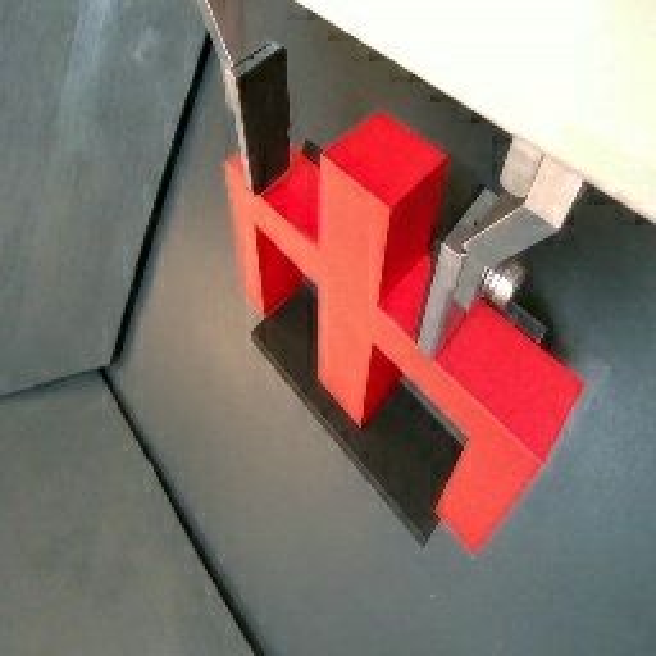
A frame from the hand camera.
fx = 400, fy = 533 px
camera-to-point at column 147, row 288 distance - 33.5 centimetres
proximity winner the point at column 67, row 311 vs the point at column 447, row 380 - The point at column 447, row 380
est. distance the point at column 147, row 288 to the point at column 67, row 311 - 6.8 centimetres
